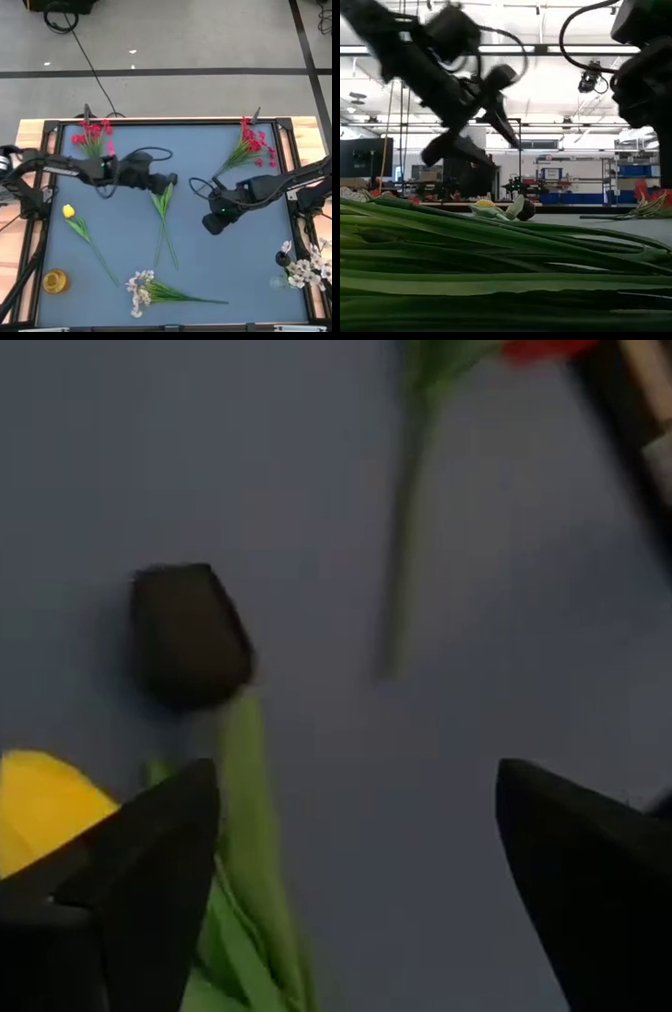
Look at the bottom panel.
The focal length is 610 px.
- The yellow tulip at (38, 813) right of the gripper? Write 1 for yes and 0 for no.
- 0
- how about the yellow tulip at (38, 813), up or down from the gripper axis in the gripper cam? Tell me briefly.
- Needs to go down.
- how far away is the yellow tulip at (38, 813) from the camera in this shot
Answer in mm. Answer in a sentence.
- It's roughly 144 millimeters from the lens.
